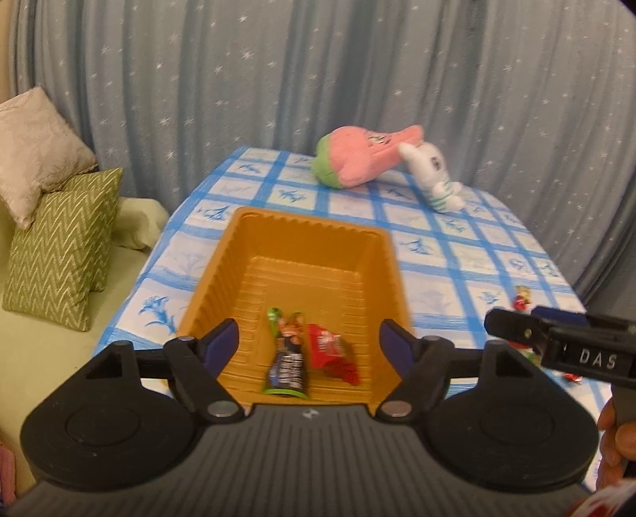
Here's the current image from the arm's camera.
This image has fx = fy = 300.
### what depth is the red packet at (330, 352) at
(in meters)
About 0.27 m from the camera.

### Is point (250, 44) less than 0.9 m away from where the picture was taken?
yes

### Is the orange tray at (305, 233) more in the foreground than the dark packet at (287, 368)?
no

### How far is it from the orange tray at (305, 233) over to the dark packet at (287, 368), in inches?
8 in or so.

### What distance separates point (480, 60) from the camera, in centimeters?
I'd say 58 cm.

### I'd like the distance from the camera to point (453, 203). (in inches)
23 in.

